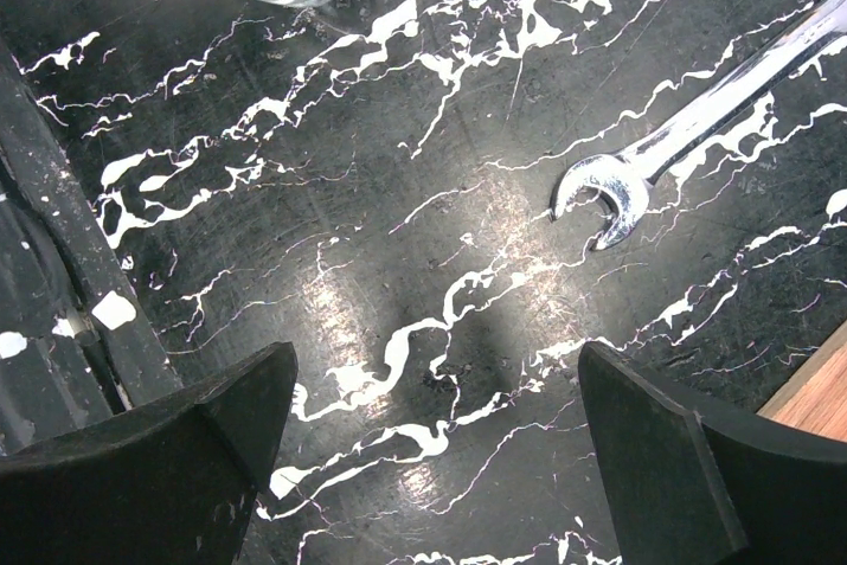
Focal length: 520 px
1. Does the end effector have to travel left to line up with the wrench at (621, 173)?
no
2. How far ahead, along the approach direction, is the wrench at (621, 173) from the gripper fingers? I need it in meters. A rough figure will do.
Close to 0.12 meters.
